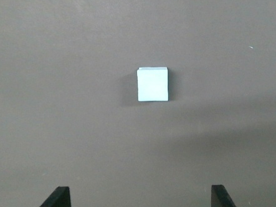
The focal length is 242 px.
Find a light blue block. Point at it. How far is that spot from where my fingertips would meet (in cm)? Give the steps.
Where the fingertips would meet: at (142, 201), depth ≈ 16.4 cm
Light blue block: at (153, 84), depth ≈ 47.7 cm
Ahead = object depth − fingertip depth = 47.7 − 16.4 = 31.3 cm
Right of the fingertips ≈ 0.3 cm
Down from the fingertips ≈ -11.2 cm
Distance = √(ahead² + right² + down²) = √(31.3² + 0.3² + (-11.2)²) = 33.2 cm
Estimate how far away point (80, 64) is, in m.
0.505
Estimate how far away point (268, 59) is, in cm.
50.3
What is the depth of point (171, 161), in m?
0.556
